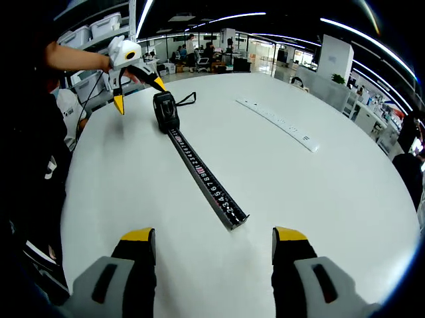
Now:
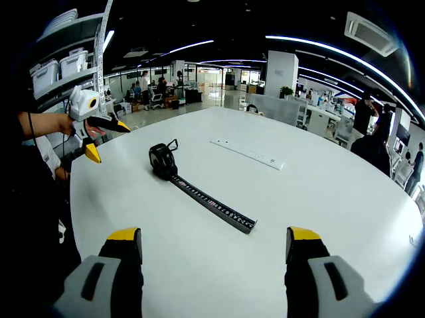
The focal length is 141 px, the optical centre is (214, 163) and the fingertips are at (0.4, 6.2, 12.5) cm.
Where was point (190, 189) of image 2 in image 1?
[183, 147]
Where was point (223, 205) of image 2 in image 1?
[212, 177]
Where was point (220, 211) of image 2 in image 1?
[205, 183]
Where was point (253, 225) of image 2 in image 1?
[241, 219]
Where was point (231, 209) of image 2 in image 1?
[221, 185]
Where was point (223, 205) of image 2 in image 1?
[213, 176]
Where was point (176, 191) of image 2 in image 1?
[169, 146]
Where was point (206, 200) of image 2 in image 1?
[194, 164]
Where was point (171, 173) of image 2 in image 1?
[170, 126]
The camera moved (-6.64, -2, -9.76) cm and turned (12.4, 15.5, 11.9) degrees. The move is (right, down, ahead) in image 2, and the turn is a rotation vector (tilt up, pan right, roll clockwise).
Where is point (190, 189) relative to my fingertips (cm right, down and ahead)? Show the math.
Same point in image 1: (183, 147)
Lens distortion: small
Without the rotation = (183, 147) rotated by (-12.4, -15.5, -11.9) degrees = (140, 189)
Shift in x = 140 − 190 = -50 px
Pixels from centre = 140 − 214 = -74 px
Depth = (focal length × move right − pixels from centre × move ahead) ÷ shift = (141 × (-6.64) − (-74) × (-9.76)) ÷ (-50) = (-936.24 − 722.24) ÷ (-50) = -1658.48 ÷ (-50) = 33.2 cm
Right of the camera ≈ -5.8 cm
Down from the camera ≈ 6.4 cm
Offset = (right, down, depth) − fingertips = (-5.8, 6.4, 33.2) − (0.4, 6.2, 12.5) = (-6.2, 0.2, 20.7) cm
Between the fingers? no
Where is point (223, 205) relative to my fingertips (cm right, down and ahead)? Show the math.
Same point in image 1: (212, 177)
Lens distortion: small
Without the rotation = (212, 177) rotated by (-12.4, -15.5, -11.9) degrees = (178, 215)
Shift in x = 178 − 223 = -45 px
Pixels from centre = 178 − 214 = -36 px
Depth = (focal length × move right − pixels from centre × move ahead) ÷ shift = (141 × (-6.64) − (-36) × (-9.76)) ÷ (-45) = (-936.24 − 351.36) ÷ (-45) = -1287.6 ÷ (-45) = 28.6 cm
Right of the camera ≈ 1.8 cm
Down from the camera ≈ 8.9 cm
Offset = (right, down, depth) − fingertips = (1.8, 8.9, 28.6) − (0.4, 6.2, 12.5) = (1.4, 2.7, 16.1) cm
Between the fingers? no
